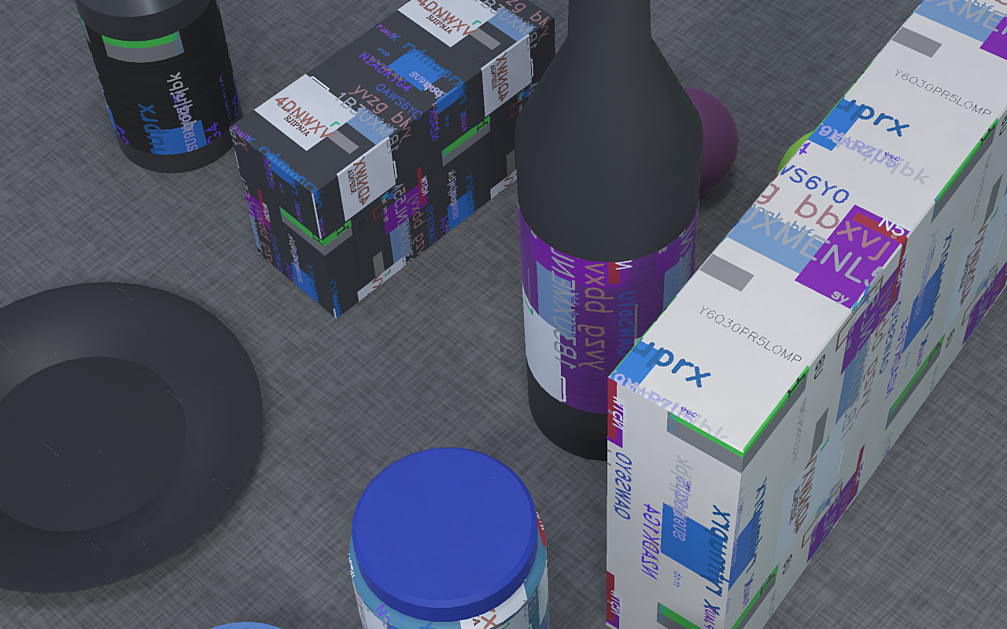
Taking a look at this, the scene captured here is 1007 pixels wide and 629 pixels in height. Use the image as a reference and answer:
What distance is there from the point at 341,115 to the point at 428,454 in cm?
22.9

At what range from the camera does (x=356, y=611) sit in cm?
83.4

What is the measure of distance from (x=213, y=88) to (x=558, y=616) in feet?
1.103

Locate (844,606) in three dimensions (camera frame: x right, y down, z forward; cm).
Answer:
(15.1, 13.0, 82.6)

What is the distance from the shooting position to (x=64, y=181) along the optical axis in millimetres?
997

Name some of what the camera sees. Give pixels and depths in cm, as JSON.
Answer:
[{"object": "box", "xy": [390, 142], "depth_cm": 87.9}]

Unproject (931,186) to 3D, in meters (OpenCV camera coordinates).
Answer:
(0.165, -0.049, 0.719)

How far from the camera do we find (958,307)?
0.852m

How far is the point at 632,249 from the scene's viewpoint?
752 millimetres

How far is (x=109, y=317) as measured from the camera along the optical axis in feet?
3.039

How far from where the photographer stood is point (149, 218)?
97.9 centimetres

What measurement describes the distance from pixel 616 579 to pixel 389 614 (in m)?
0.128

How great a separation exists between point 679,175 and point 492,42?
207 mm

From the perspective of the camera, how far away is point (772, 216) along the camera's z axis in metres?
0.713

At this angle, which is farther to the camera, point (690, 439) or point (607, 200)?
point (607, 200)

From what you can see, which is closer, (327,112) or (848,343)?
(848,343)

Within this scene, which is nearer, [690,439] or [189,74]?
[690,439]

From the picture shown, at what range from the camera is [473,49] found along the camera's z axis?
0.908m
